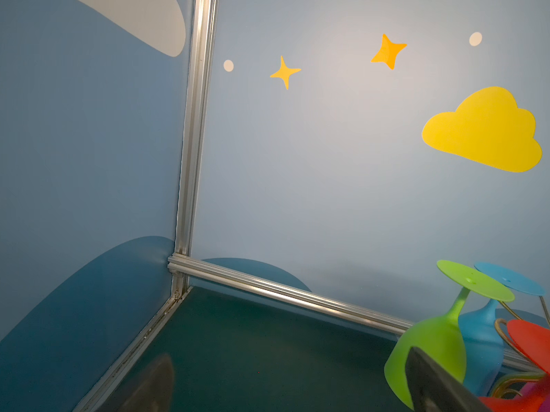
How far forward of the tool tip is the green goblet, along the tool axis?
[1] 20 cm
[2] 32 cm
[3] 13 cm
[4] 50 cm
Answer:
3
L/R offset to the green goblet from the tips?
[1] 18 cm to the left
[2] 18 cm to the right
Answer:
2
